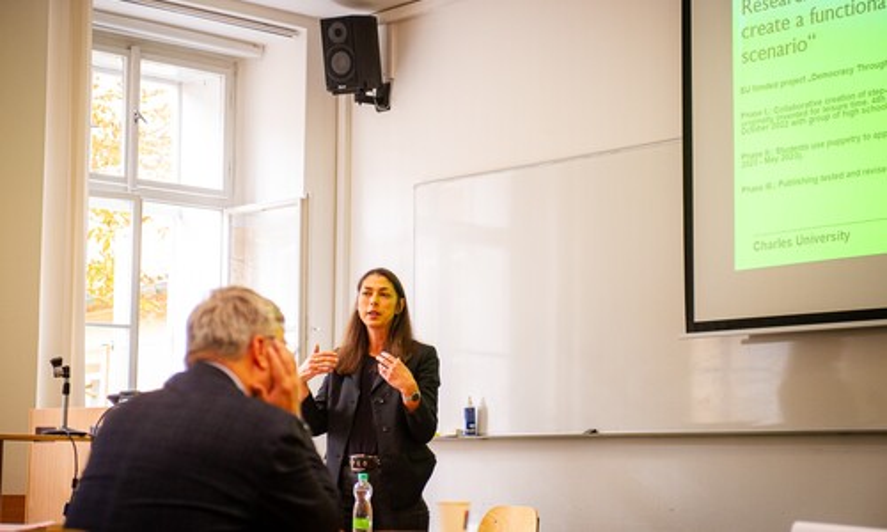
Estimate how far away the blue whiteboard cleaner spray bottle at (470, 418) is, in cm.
678.9
